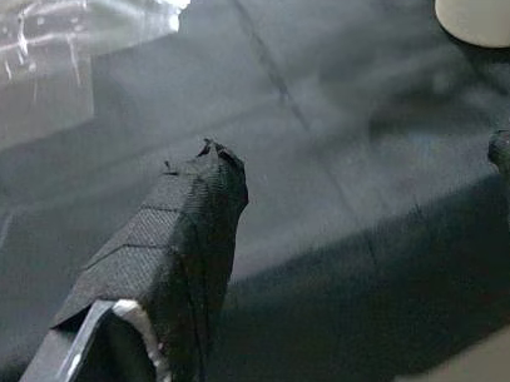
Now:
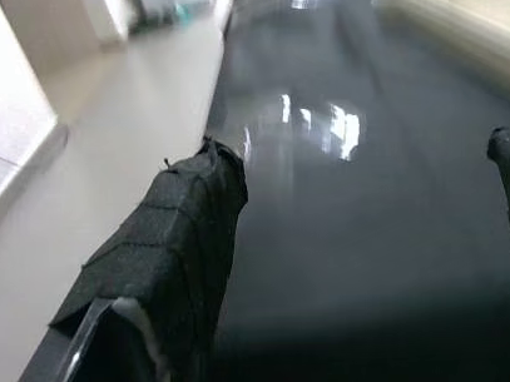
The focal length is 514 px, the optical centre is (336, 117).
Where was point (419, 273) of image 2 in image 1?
[269, 231]
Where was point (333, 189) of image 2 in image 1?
[150, 112]
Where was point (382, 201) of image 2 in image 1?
[216, 123]
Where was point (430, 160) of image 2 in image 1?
[275, 56]
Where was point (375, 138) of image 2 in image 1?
[205, 29]
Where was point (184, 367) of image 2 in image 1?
on the gripper
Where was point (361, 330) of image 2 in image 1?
hidden
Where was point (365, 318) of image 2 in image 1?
hidden
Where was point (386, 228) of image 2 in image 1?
hidden
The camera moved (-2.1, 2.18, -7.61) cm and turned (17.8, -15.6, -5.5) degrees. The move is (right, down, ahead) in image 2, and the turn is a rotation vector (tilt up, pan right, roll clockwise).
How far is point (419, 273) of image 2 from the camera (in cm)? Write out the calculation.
In image 1: (269, 231)
Lens distortion: small
With the camera's turn undone = (269, 231) rotated by (-17.8, 15.6, 5.5) degrees = (391, 417)
Disparity in y = 417 - 273 = 144 px
Pixels from centre = 417 - 117 = 300 px
Depth = (focal length * move down - pixels from centre * move ahead) / disparity = (514 * 2.18 - 300 * (-7.61)) / 144 = (1120.52 - (-2283)) / 144 = 3403.52 / 144 = 23.6 cm
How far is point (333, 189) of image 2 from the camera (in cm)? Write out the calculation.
In image 1: (150, 112)
Lens distortion: small
With the camera's turn undone = (150, 112) rotated by (-17.8, 15.6, 5.5) degrees = (288, 261)
Disparity in y = 261 - 189 = 72 px
Pixels from centre = 261 - 117 = 144 px
Depth = (focal length * move down - pixels from centre * move ahead) / disparity = (514 * 2.18 - 144 * (-7.61)) / 72 = (1120.52 - (-1095.84)) / 72 = 2216.36 / 72 = 30.8 cm
